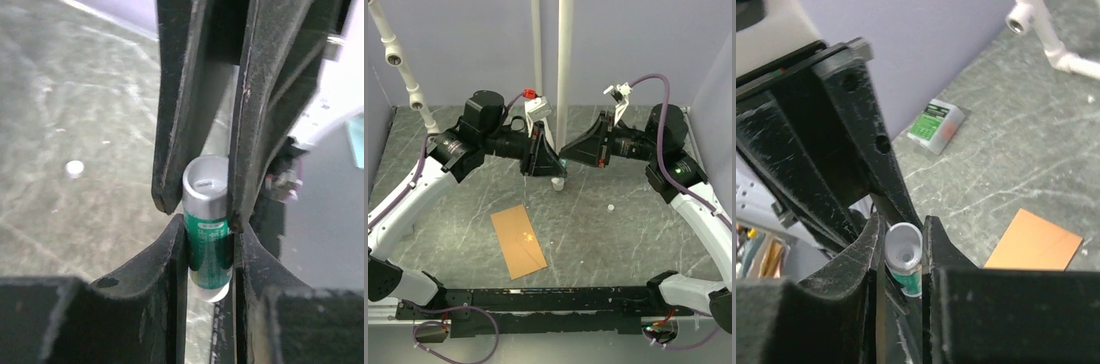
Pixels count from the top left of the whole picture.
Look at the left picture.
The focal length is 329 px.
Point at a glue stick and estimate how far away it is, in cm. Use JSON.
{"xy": [209, 243], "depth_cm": 10.8}
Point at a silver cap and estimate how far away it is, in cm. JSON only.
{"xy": [203, 186], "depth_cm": 10.7}
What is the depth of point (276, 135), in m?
0.128
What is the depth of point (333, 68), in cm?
44.1
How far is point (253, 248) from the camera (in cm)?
10.3
